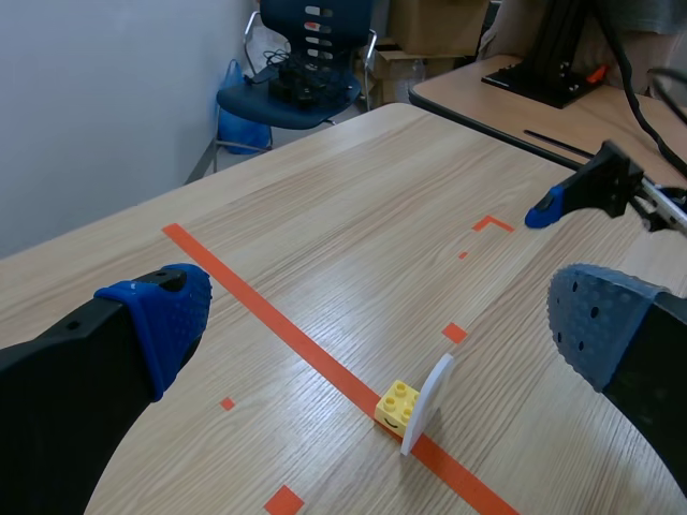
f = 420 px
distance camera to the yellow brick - 33 cm
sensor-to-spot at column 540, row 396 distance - 36 cm
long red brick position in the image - no long red brick in view
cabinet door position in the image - no cabinet door in view
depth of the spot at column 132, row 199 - 132 cm
